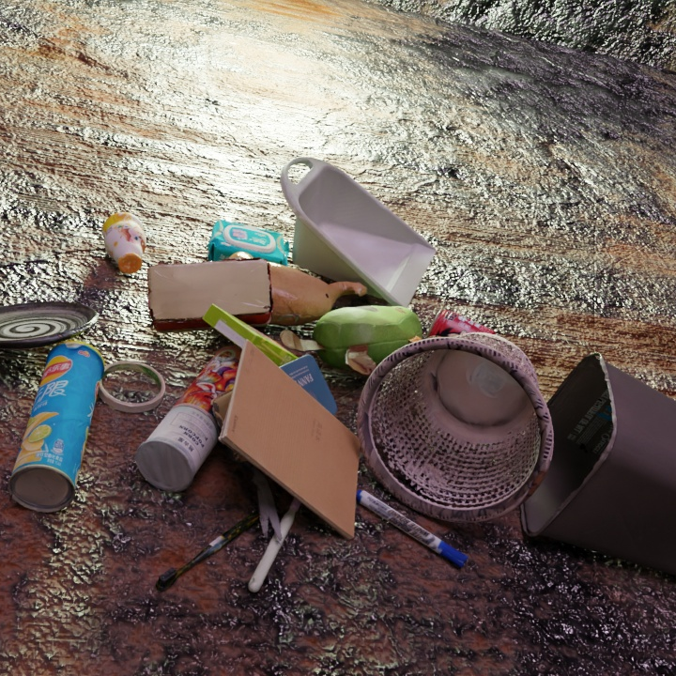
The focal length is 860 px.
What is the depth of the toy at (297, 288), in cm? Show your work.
Opposite edges: (227, 259), (365, 294)
Real size across the line of sight: about 21.1 cm
Apparent size = sqrt((365 - 227)^2 + (294 - 259)^2) = 142 px
Depth = focal length * real size / apparent size = 860 * 21.1 / 142 = 127.8 cm
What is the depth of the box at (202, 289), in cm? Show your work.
Opposite edges: (147, 298), (270, 291)
Real size across the line of sight: about 16.7 cm
Apparent size = sqrt((270 - 147)^2 + (298 - 291)^2) = 123 px
Depth = focal length * real size / apparent size = 860 * 16.7 / 123 = 116.8 cm
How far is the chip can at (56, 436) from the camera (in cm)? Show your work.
Opposite edges: (77, 341), (35, 511)
Real size across the line of sight: about 19.7 cm
Apparent size = sqrt((77 - 35)^2 + (511 - 341)^2) = 175 px
Depth = focal length * real size / apparent size = 860 * 19.7 / 175 = 96.8 cm
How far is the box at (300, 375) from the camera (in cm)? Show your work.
Opposite edges: (211, 404), (332, 394)
Real size across the line of sight: about 14.7 cm
Apparent size = sqrt((332 - 211)^2 + (404 - 394)^2) = 121 px
Depth = focal length * real size / apparent size = 860 * 14.7 / 121 = 104.5 cm
